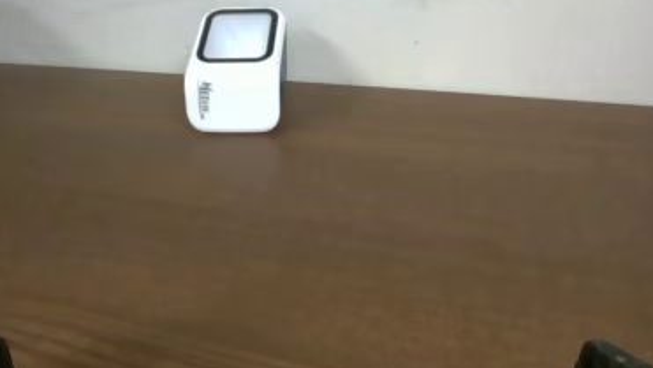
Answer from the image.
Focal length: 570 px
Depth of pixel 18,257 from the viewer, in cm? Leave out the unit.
39.0

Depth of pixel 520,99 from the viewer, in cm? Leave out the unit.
60.2

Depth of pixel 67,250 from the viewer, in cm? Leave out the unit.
39.8

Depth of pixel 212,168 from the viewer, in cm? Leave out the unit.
49.5

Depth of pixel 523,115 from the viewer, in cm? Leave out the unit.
57.0

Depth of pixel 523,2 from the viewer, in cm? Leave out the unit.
56.1

